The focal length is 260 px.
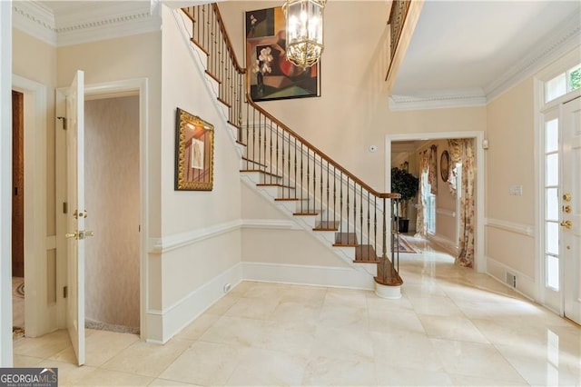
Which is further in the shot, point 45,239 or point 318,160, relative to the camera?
point 318,160

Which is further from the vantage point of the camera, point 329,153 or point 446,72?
point 329,153

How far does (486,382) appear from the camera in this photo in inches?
67.2

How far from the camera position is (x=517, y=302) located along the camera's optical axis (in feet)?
9.80

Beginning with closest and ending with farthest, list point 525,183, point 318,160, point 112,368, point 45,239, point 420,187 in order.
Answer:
1. point 112,368
2. point 45,239
3. point 525,183
4. point 318,160
5. point 420,187

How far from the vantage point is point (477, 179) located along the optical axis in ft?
13.6

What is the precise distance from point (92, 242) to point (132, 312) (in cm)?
106

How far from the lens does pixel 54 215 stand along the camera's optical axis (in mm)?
2398

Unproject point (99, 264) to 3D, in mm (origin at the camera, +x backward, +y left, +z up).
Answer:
(-3236, 2402, -896)

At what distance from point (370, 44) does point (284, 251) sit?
377 cm

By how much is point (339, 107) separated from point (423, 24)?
6.82ft

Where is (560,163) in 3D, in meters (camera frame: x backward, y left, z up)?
(-2.68, -2.81, 0.31)

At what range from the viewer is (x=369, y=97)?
4.45 m

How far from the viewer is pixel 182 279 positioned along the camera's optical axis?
2430 millimetres

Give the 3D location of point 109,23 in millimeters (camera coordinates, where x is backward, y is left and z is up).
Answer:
(-2234, 1572, 1477)

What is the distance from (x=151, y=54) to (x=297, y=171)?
2.91 meters

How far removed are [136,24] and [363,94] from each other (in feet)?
11.3

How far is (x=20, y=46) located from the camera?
2.14 metres

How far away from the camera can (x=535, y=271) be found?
3.00m

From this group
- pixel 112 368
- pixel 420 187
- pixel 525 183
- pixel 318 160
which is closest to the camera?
pixel 112 368

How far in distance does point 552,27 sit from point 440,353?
3.24 meters

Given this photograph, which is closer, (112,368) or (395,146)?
(112,368)

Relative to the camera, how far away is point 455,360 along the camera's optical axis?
1941 mm
